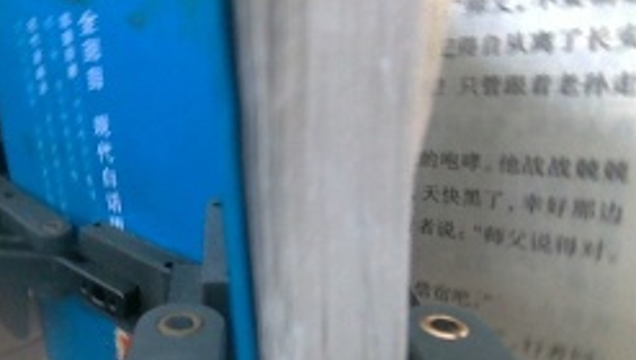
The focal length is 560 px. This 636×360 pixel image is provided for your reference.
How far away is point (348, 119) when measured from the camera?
58 millimetres

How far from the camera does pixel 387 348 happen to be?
0.066 meters

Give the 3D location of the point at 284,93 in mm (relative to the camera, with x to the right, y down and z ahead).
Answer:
(-3, -9, 56)

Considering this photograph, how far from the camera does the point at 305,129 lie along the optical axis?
0.057 metres

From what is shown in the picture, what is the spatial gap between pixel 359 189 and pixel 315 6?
0.062 ft

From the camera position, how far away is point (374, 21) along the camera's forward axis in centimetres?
5.6

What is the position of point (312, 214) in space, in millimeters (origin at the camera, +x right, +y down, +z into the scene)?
(-1, 4, 60)

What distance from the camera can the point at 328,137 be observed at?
0.058 metres

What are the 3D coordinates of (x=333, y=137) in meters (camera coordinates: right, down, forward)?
(0.001, -0.004, 0.058)

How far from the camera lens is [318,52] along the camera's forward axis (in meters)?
0.055

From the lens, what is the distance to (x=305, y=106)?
0.186 feet

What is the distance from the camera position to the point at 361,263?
62mm

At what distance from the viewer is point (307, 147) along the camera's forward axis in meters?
0.058
